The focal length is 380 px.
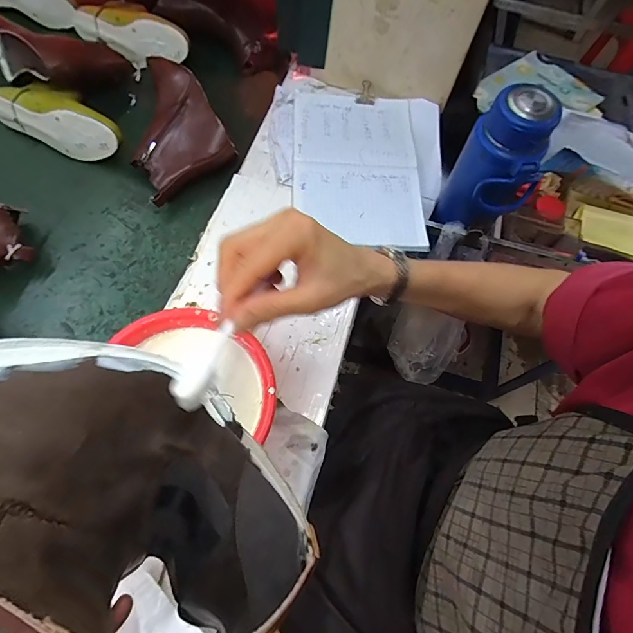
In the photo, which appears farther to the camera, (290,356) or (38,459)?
(290,356)

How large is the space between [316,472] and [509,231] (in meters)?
0.53

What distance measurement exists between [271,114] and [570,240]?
1.821 feet

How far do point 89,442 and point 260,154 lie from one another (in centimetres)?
53.0

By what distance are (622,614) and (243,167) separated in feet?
2.05

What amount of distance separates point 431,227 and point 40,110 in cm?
64.6

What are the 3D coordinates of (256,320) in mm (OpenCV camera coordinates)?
(-41, 2, 263)

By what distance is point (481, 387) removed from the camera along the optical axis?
1223 millimetres

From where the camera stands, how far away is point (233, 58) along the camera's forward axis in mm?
734

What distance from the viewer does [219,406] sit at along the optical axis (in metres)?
0.24

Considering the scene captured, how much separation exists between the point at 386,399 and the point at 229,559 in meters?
0.35

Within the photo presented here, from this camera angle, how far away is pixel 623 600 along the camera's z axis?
0.18 metres

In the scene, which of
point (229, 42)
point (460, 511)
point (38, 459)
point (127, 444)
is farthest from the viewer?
point (229, 42)

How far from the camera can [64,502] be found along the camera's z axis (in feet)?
0.65

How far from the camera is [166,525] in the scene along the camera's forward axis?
268 mm

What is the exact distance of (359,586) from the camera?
42.8 cm

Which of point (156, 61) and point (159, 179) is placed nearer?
point (159, 179)

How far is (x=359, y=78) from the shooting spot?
677 mm

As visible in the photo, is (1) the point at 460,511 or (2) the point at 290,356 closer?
(1) the point at 460,511

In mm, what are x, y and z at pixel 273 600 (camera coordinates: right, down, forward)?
(-24, 154, 208)

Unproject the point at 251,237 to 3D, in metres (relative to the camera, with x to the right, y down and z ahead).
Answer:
(-0.047, -0.057, 0.278)

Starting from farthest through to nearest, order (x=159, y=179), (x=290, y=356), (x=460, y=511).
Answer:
1. (x=159, y=179)
2. (x=290, y=356)
3. (x=460, y=511)

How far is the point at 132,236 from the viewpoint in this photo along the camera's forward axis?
585 mm
